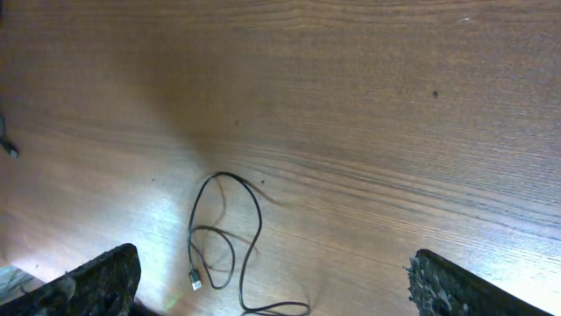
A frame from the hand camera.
* **larger camera distance the point at (283, 201) or the point at (332, 99):** point at (283, 201)
* **the point at (124, 174) compared to the point at (393, 171), nearer:** point at (393, 171)
* **the point at (541, 294) z distance from camera (cm):** 25.2
* **real distance the point at (248, 261) to the point at (332, 99) (cm):** 24.3
* **farther from lens, the point at (248, 261) or the point at (348, 109):** point at (248, 261)
* **the point at (348, 109)–the point at (393, 171) distance (cm):** 7.6
* **Distance (the point at (283, 201), the point at (124, 174)) (cm):** 27.7
